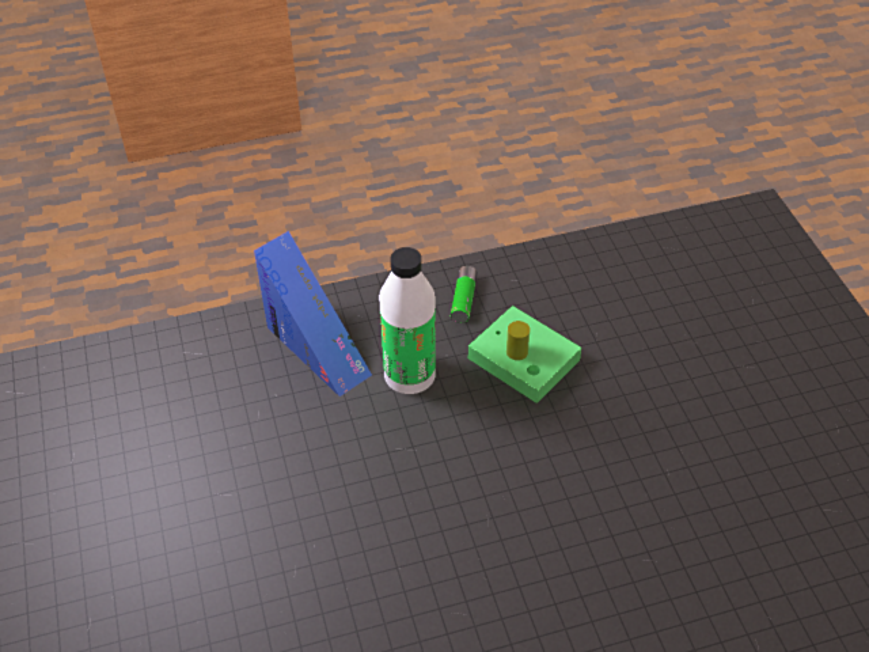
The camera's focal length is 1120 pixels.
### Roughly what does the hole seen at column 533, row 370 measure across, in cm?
1.4 cm

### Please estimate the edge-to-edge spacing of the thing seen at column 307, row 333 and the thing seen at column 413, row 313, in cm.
1.3 cm

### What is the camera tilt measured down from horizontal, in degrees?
49°

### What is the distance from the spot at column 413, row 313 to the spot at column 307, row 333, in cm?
14.0 cm

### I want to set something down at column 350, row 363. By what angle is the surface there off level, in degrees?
43°

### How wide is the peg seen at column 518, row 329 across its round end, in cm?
2.4 cm

